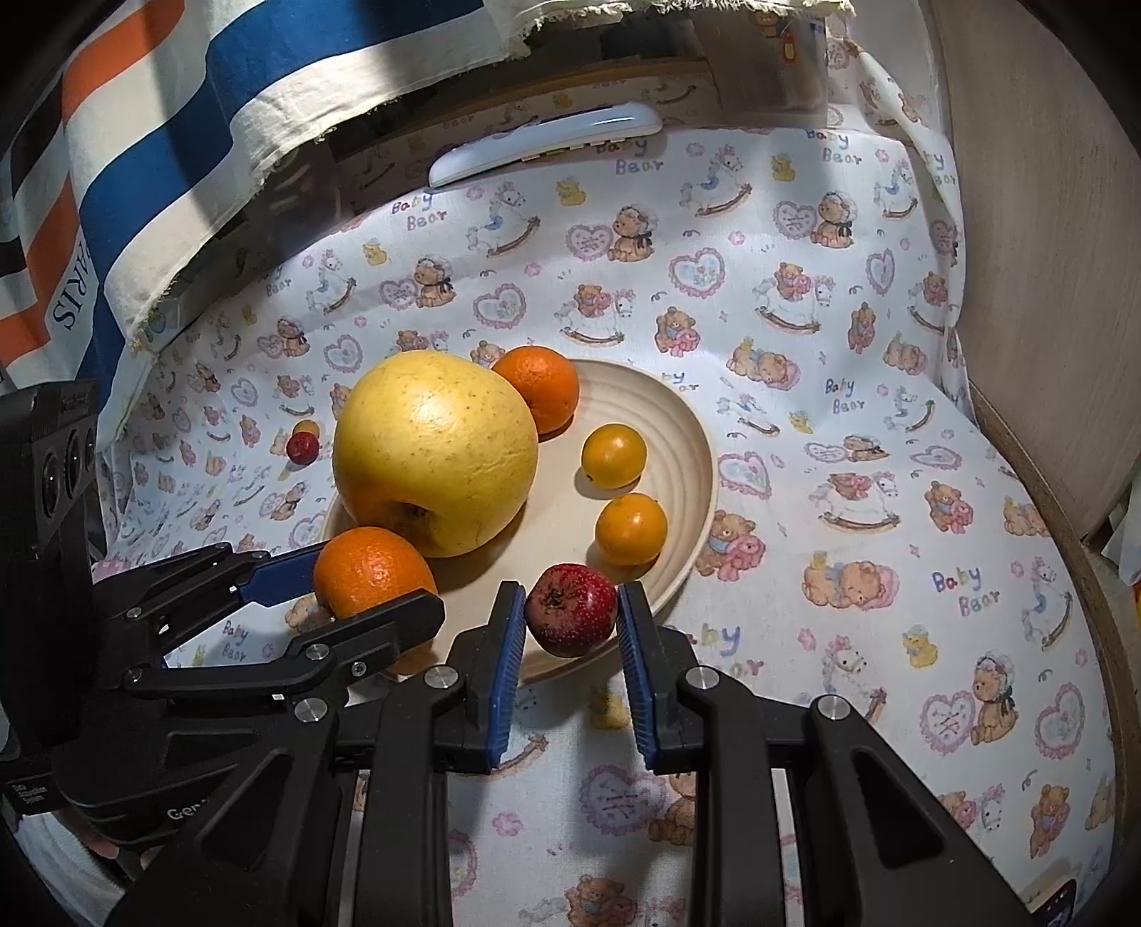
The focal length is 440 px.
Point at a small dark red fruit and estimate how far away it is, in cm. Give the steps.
Pixel: (572, 603)
Opposite edges: (571, 563), (571, 657)
Size in pixels = 657 - 563 = 94 px
Physical size: about 2.5 cm
Depth = focal length * physical size / size in pixels = 440 * 2.5 / 94 = 11.7 cm
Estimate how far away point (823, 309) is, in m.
0.223
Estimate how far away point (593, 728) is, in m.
0.135
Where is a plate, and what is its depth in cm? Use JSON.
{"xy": [553, 529], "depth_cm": 19.6}
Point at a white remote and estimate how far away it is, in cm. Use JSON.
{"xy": [612, 123], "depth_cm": 17.3}
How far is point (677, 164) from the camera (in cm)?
19.7
